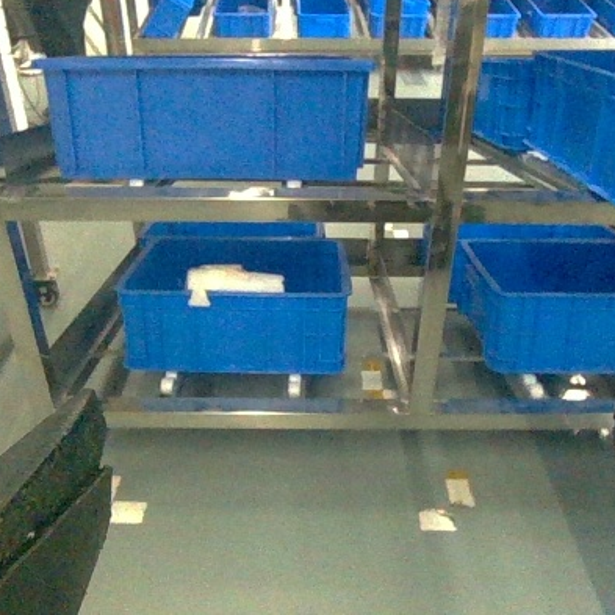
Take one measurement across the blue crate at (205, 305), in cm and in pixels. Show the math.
Physical span ≈ 40.1 cm
Opposite edges: (121, 304), (346, 307)
Apparent span = √((346 - 121)² + (307 - 304)²) = 225 px
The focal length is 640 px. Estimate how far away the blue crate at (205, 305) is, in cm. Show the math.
Depth = focal length × physical span / apparent span = 640 × 40.1 / 225 = 114.1 cm
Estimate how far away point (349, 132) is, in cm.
90.9
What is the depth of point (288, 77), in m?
0.872
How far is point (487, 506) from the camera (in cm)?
125.3
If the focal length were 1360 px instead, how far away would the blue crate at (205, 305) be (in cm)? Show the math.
Depth = focal length × physical span / apparent span = 1360 × 40.1 / 225 = 242.4 cm
